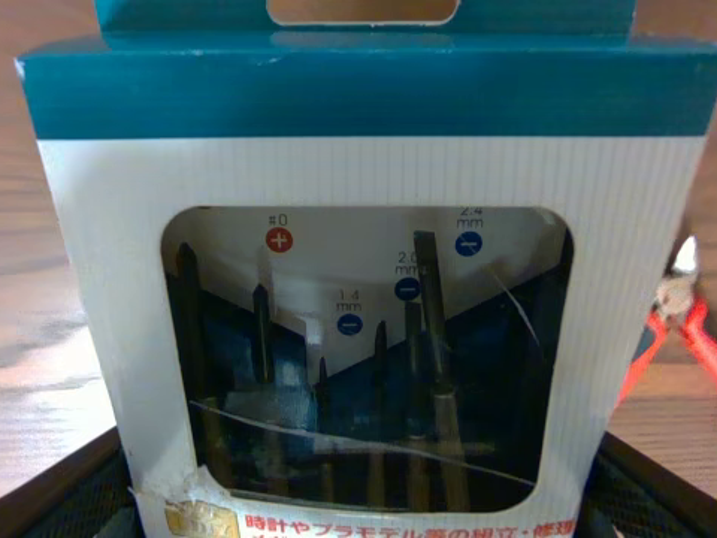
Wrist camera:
### What's the depth of pixel column 123, row 362 in this frame?
That's 0.07 metres.

### Distance from camera: which is greater, pixel column 172, row 156 or pixel column 545, row 498?
It would be pixel column 545, row 498.

### Report the point-to-point distance between pixel column 359, row 478 and pixel column 604, row 217.
roughly 0.05 metres

### Report the depth value at pixel column 604, row 217.
The camera is 0.06 metres from pixel column 604, row 217.

### What depth would a depth sensor at the camera report for pixel column 526, row 186?
0.06 metres or so.

### What's the depth of pixel column 359, row 478 in this frame?
Looks like 0.07 metres.

### I need the actual distance from pixel column 172, row 156 to pixel column 123, row 362, not the on-screen one.
Best guess: 0.03 metres.

